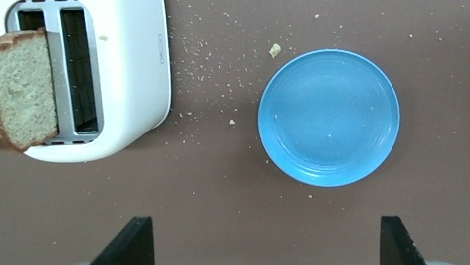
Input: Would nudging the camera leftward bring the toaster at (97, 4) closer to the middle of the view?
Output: yes
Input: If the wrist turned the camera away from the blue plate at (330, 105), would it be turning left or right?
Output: left
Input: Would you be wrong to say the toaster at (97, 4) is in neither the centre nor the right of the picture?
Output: no
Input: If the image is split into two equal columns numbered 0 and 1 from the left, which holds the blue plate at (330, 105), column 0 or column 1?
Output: column 1
